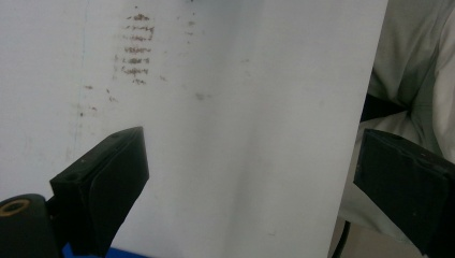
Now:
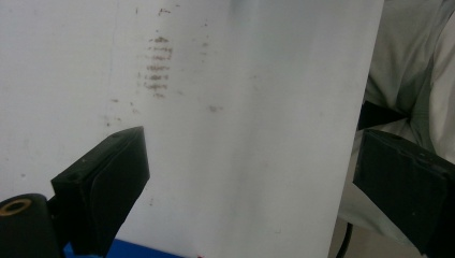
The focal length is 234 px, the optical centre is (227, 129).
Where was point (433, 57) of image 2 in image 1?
[438, 44]
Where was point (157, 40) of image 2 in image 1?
[136, 17]
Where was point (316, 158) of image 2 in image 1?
[314, 152]
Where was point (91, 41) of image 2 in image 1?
[60, 18]
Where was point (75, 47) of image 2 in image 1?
[42, 25]
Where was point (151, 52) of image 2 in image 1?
[130, 31]
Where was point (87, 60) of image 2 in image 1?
[56, 41]
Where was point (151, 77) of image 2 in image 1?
[130, 61]
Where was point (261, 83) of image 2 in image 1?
[254, 68]
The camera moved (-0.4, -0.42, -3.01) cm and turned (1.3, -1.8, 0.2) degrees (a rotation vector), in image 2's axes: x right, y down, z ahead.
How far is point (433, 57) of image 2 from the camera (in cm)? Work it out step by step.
Match in image 1: (438, 44)
Lens distortion: small
Corrected for the turn = (438, 44) rotated by (-1.3, 1.8, -0.2) degrees = (450, 47)
Shift in x = 450 − 433 = 17 px
Pixels from centre = 450 − 227 = 223 px
Depth = (focal length × move right − pixels from centre × move ahead) / shift = (234 × (-0.4) − 223 × (-3.01)) / 17 = (-93.6 − (-671.23)) / 17 = 577.63 / 17 = 34.0 cm
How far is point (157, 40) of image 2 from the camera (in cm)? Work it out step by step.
Match in image 1: (136, 17)
Lens distortion: small
Corrected for the turn = (136, 17) rotated by (-1.3, 1.8, -0.2) degrees = (145, 25)
Shift in y = 25 − 40 = -15 px
Pixels from centre = 25 − 129 = -104 px
Depth = (focal length × move down − pixels from centre × move ahead) / shift = (234 × (-0.42) − (-104) × (-3.01)) / (-15) = (-98.28 − 313.04) / (-15) = -411.32 / (-15) = 27.4 cm
